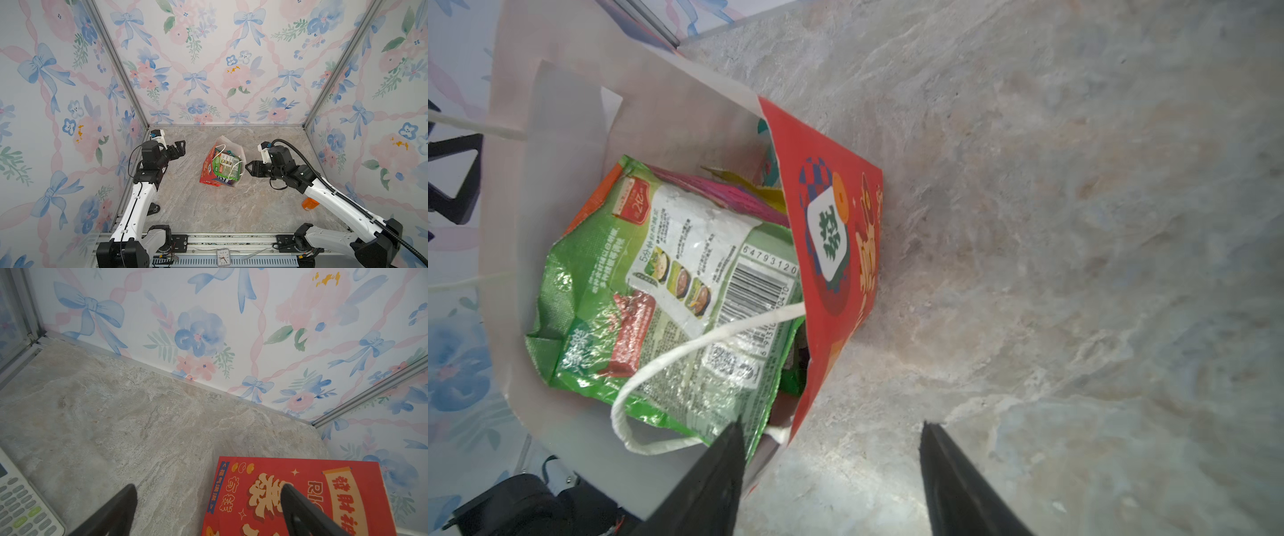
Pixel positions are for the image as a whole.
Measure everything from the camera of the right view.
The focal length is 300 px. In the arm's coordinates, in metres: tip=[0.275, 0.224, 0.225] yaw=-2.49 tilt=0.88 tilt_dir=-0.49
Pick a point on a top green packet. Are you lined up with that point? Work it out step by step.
Top green packet: at (651, 278)
Spot straight below the gripper: (935, 394)
Gap right in the image ≈ -0.107 m
Gap up in the image ≈ 0.063 m
Image right, in the arm's axes = (cos(yaw), sin(yaw)) = (cos(-2.49), sin(-2.49)) = (-0.795, -0.606)
Image up, in the arm's axes = (-sin(yaw), cos(yaw)) = (0.606, -0.795)
Move = gap right * image right + gap up * image up = -0.107 * (-0.795, -0.606) + 0.063 * (0.606, -0.795) = (0.123, 0.015) m
Goal = tip + move = (0.275, 0.224) + (0.123, 0.015) = (0.398, 0.239) m
Length of the move = sqrt(0.123^2 + 0.015^2) = 0.124 m
Lined up (within 0.02 m)? 0.124 >= 0.02, so no
